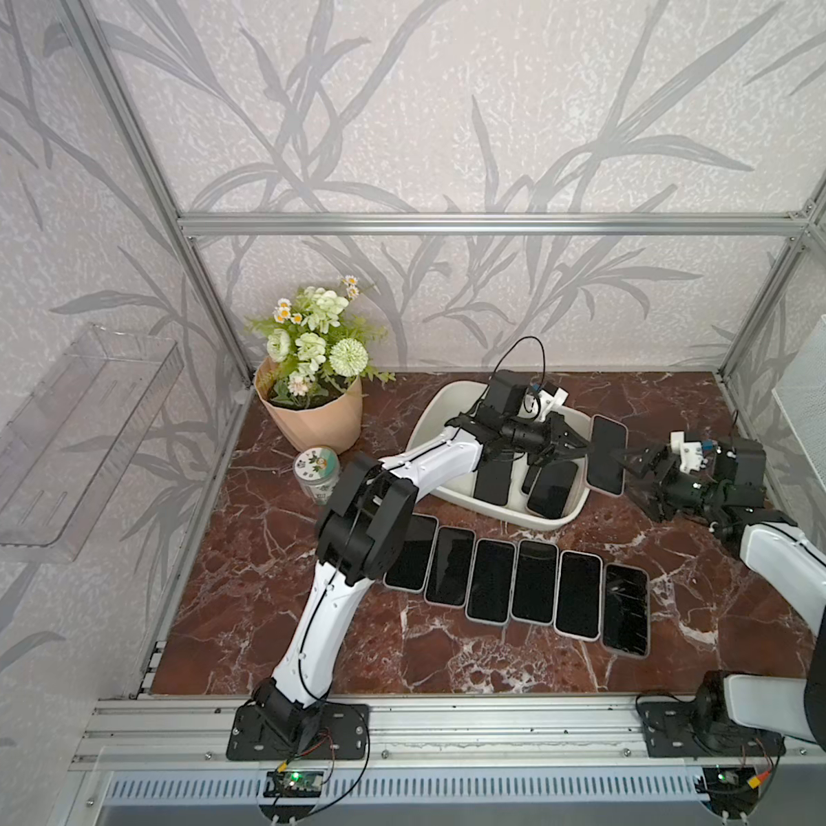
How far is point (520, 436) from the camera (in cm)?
83.7
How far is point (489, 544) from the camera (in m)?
0.946
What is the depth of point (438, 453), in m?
0.681
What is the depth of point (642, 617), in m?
0.855
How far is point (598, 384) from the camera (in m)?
1.209
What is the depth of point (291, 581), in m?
0.904
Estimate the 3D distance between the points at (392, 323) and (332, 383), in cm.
32.6
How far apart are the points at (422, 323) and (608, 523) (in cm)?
59.5
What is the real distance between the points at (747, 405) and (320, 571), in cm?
105.9
